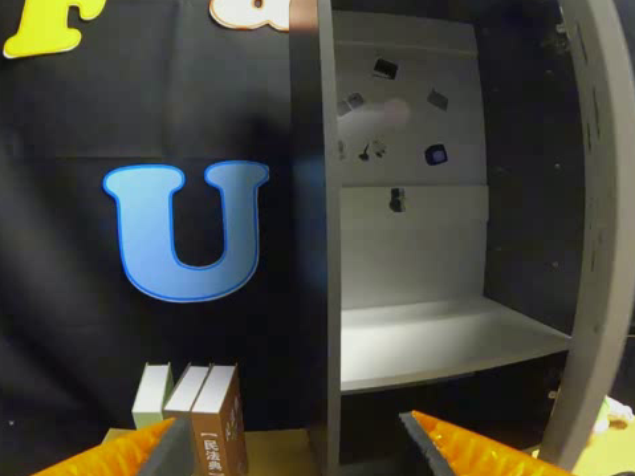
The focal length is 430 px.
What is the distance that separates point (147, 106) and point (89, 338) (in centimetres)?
54.9

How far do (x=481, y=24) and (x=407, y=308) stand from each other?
65.3 cm

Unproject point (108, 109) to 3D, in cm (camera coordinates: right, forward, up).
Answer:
(-40.6, 71.9, 28.5)

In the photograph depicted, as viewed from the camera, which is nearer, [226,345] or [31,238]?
[31,238]

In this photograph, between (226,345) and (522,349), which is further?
(226,345)

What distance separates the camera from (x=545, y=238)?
2.015 feet

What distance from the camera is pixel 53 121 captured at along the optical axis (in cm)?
68.2

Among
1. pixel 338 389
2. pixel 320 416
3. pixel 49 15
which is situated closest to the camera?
pixel 338 389

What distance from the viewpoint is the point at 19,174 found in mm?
670

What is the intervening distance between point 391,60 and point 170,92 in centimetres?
43.9

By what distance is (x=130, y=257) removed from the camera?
0.771 metres

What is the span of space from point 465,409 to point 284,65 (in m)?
0.839

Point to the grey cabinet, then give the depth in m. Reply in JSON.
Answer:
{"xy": [322, 204], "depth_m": 0.449}

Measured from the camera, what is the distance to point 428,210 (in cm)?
76.8

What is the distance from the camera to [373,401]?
73.2 centimetres

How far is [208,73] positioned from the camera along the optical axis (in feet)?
2.537

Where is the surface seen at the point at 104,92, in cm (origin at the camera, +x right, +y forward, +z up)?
(-41.6, 71.1, 32.5)

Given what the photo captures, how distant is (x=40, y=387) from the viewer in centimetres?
71.8
